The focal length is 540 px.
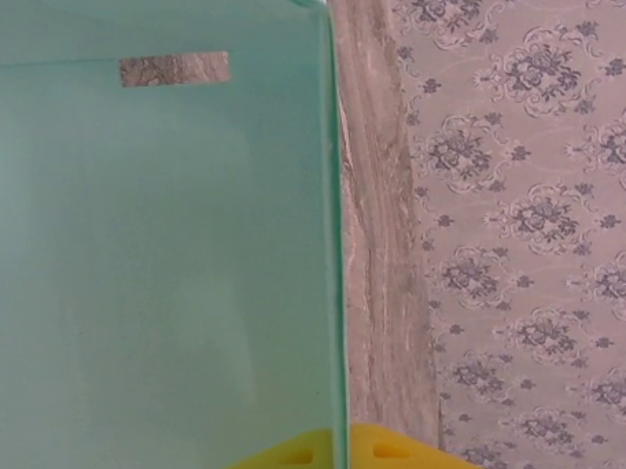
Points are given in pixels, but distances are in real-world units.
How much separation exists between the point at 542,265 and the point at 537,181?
76 mm

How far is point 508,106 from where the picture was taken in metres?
0.401

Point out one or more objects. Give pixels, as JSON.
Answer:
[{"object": "paper box", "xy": [103, 335]}]

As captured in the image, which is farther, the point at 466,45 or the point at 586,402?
the point at 586,402

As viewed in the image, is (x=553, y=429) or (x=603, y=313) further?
(x=553, y=429)

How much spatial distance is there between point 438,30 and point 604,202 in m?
0.182

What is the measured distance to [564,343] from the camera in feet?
1.538

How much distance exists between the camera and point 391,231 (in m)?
0.392

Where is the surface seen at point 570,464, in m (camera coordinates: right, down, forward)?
(0.263, 0.235, 0.526)

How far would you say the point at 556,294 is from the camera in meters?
0.451

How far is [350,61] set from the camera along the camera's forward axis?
1.060ft

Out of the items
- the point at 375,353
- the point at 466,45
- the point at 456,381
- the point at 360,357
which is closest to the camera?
the point at 360,357

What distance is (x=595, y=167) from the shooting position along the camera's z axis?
0.393 meters

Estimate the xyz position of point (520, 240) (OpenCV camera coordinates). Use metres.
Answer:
(0.176, 0.005, 0.444)

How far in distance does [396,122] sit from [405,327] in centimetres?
16.0

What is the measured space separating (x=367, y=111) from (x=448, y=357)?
11.50 inches

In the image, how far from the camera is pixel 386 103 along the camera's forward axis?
377 millimetres

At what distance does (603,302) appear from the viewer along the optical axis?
17.16 inches
